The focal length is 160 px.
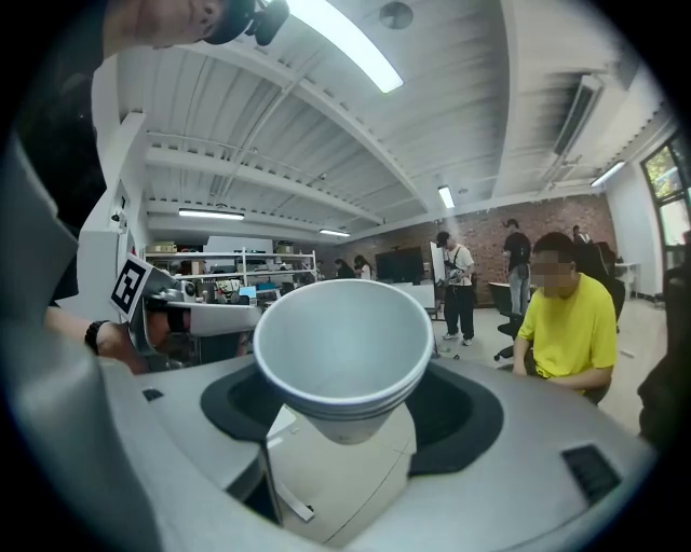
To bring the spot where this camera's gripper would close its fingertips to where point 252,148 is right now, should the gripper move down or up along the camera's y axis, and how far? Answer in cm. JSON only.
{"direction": "up", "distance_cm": 167.0}

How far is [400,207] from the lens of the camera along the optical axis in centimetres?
400.0

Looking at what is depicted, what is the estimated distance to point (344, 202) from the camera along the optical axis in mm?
3617

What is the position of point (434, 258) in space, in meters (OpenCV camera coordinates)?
(1.922, -0.296, 3.217)

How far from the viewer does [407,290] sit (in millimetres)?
1742

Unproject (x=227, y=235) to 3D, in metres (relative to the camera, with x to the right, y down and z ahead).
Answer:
(-2.932, -0.911, 3.494)

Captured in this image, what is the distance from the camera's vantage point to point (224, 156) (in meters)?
1.64

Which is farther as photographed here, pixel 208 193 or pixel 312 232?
pixel 312 232

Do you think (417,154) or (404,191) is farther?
(404,191)

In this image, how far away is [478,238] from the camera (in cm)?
340.2

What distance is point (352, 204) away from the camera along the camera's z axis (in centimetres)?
380.1

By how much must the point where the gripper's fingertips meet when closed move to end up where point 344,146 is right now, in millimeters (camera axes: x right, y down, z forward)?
(9, -1782, 1794)

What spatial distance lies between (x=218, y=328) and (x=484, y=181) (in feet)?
14.74

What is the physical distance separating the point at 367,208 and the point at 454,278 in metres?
2.88

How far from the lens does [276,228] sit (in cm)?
430.8

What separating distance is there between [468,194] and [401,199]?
5.761 ft

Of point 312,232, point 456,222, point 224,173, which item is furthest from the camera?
point 312,232

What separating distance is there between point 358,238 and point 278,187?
3671mm

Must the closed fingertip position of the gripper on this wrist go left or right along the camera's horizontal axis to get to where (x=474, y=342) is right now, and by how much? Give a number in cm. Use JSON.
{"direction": "right", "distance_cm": 193.3}

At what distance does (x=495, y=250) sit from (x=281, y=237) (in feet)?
18.75

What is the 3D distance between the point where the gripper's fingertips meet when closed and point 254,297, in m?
3.15

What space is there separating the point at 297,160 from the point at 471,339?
367.2 centimetres

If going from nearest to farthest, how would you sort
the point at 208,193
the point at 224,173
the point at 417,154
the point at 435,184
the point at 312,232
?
the point at 224,173 → the point at 417,154 → the point at 208,193 → the point at 435,184 → the point at 312,232

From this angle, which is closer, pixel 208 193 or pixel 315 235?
pixel 208 193

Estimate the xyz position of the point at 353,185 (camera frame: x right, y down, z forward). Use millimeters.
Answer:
(173, -1700, 2981)

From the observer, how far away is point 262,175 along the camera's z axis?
7.073 ft

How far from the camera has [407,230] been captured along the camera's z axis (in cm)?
466.0
